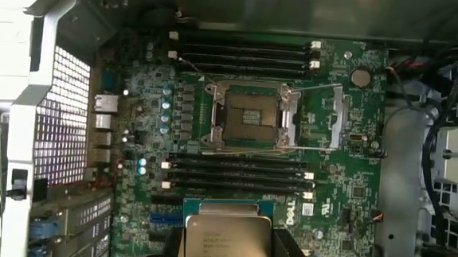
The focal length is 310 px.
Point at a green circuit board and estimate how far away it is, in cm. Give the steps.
Position in the image: (329, 223)
Endpoints: (113, 148), (378, 156)
Size in the image = sqrt((378 - 113)^2 + (156 - 148)^2) = 265 px
Actual size: about 28.2 cm
Depth = focal length * actual size / size in the image = 310 * 28.2 / 265 = 33.0 cm
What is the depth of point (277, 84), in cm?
33.8
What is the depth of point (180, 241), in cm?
13.2
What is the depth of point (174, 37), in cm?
32.5
